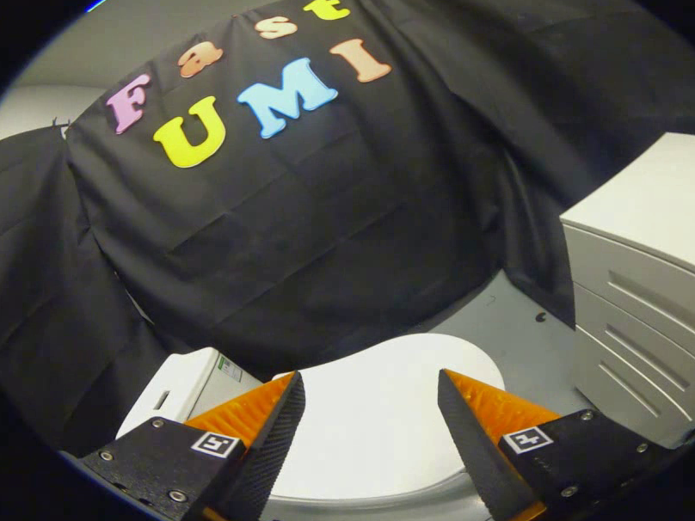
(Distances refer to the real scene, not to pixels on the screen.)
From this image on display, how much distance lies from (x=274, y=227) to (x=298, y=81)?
2.456ft

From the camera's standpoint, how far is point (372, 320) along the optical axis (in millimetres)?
1226

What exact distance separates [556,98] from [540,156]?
25.7cm

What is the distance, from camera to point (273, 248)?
3.647 feet

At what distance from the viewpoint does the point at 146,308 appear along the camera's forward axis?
1.007 metres

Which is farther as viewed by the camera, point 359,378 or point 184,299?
point 184,299

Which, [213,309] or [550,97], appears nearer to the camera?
[550,97]

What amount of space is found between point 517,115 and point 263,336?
1.408 metres

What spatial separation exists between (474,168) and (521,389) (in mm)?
1000

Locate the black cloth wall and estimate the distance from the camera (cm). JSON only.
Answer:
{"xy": [298, 221], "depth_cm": 110.3}

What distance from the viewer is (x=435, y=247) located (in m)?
1.196

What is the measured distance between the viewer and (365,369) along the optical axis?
0.473m

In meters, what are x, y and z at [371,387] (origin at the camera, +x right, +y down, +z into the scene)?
(0.035, 0.245, 0.430)

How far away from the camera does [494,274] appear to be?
1.259m

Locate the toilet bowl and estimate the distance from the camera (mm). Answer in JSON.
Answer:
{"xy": [378, 425], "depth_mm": 354}

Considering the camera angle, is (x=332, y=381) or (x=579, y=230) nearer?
(x=579, y=230)

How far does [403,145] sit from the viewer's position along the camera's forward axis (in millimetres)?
1072

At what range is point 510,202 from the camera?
1024 millimetres

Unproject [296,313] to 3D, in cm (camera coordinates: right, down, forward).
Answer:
(-22.0, 25.6, 116.7)
